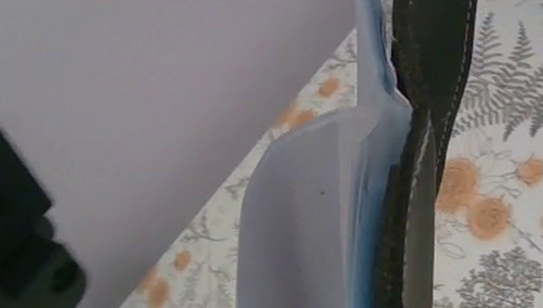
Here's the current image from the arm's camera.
[request] Find the distance between the spot at (338, 60) and the camera. Use inches. Answer in a sentence.
[reply] The range from the camera to the spot at (338, 60) is 22.4 in.
[request] Where along the depth axis is the spot at (182, 69), counting from the camera in inches? Answer in a sentence.
[reply] The camera's distance to the spot at (182, 69) comes out to 22.8 in.
[request] The spot at (496, 237) is how far from the camera in inches? Answer in a sentence.
[reply] The spot at (496, 237) appears at a camera distance of 14.8 in.
[request] the depth at the spot at (220, 100) in inches? Tell me briefly.
[reply] The spot at (220, 100) sits 23.9 in from the camera.
[request] What's the camera's distance to the spot at (228, 162) in inches? Answer in a sentence.
[reply] Looking through the camera, the spot at (228, 162) is about 25.3 in away.
